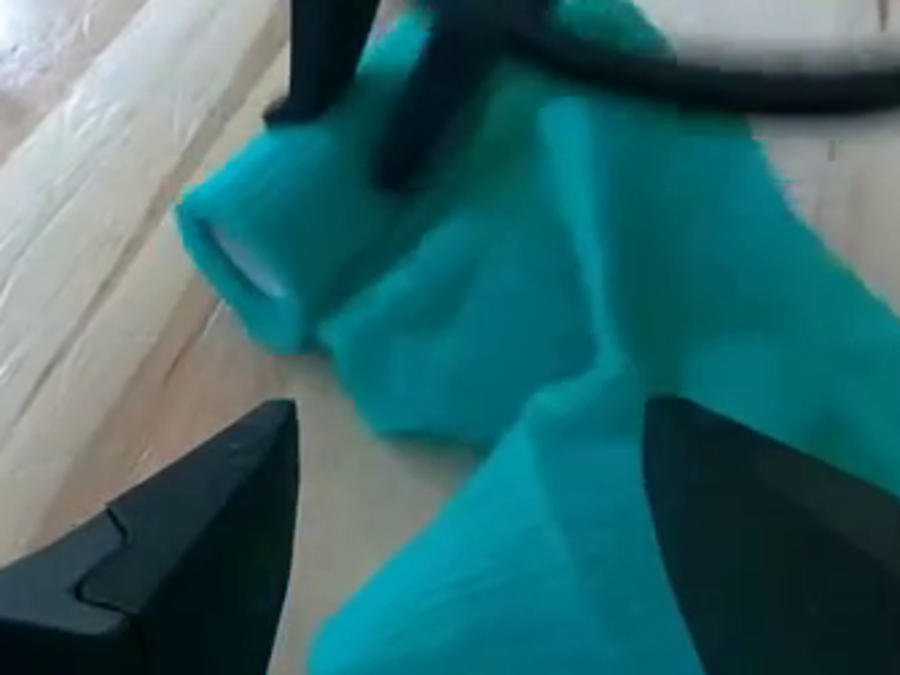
(1) Is the gripper going to be short of the green cloth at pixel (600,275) even after moving 0.4 inches in the direction it points?
Solution: yes
(2) The green cloth: left or right of the hand? Tell me briefly.
Solution: Easy: right.
(3) Which way, up or down in the wrist camera picture, should the jaws move so they point straight at the green cloth? Answer in a sentence.
Solution: Nudge it up.
